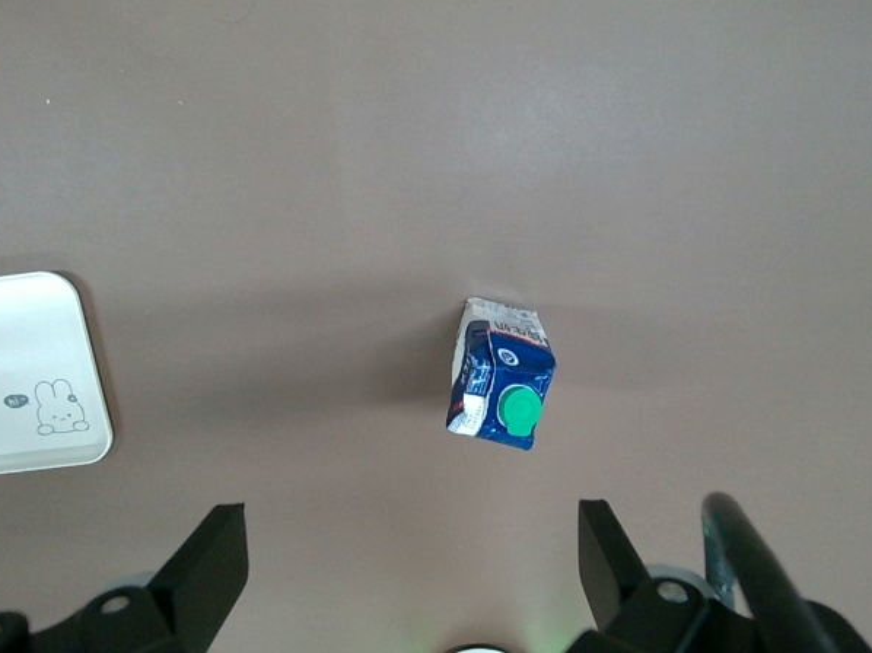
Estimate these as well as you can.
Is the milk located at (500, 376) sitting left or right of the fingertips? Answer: Relative to my fingers, the milk located at (500, 376) is on my right.
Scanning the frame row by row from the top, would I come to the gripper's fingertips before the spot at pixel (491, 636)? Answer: Yes.
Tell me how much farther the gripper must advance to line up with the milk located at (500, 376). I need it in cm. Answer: Moving straight along its axis, the tool tip reaches the level of the milk located at (500, 376) after 25 centimetres.
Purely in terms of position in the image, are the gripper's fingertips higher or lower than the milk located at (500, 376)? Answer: The gripper's fingertips are lower in the image.
